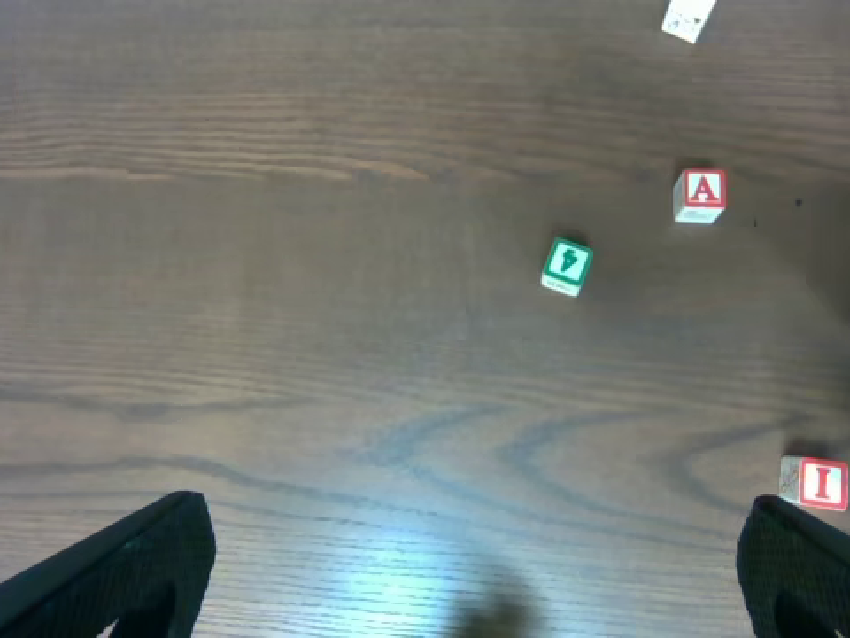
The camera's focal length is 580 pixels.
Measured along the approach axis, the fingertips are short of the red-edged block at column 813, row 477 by 22cm.
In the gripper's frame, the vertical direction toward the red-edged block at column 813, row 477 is down.
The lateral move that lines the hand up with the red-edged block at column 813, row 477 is 22cm right.
